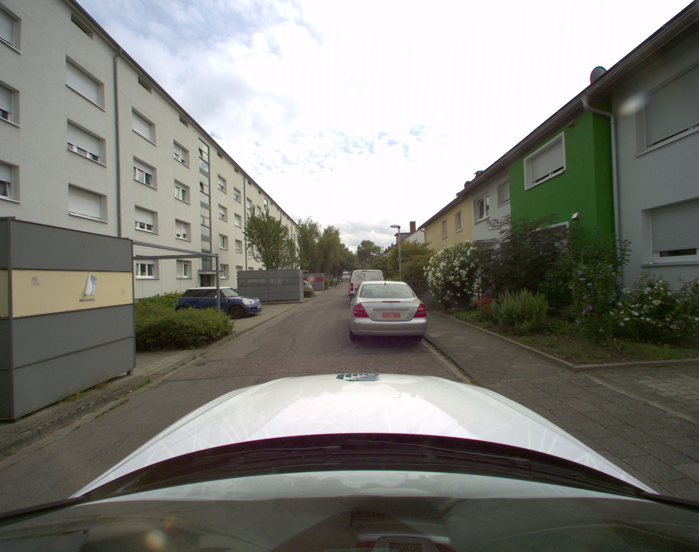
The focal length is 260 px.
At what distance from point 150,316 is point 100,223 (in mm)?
10658

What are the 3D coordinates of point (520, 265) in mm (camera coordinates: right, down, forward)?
(4670, -258, 7365)

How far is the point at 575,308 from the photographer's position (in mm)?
4862

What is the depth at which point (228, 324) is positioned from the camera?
7.26 metres

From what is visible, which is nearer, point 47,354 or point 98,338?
point 47,354

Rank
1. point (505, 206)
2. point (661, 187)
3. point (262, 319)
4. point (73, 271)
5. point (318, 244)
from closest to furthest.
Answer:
point (73, 271)
point (661, 187)
point (262, 319)
point (505, 206)
point (318, 244)

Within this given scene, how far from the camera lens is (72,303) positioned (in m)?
3.54

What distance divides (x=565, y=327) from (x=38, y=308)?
8813 millimetres

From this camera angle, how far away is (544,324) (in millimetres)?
6103

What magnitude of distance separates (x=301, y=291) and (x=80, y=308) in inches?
636

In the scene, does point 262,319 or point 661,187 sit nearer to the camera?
point 661,187

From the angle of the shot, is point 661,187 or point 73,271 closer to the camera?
point 73,271

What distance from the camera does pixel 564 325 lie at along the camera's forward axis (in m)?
5.81

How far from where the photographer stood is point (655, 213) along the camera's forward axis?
20.2 feet

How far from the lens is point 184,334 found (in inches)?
238

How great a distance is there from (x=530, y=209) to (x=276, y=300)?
630 inches

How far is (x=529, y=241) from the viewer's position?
7.15m

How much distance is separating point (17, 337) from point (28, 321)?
19 cm

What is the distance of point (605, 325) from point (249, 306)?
11.5 metres

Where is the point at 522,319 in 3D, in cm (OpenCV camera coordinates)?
(378, 101, 590)

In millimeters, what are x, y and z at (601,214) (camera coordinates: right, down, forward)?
(6501, -1567, 6886)

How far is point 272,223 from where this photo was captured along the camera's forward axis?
2233 cm

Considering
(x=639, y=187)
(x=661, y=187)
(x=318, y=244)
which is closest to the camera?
(x=661, y=187)
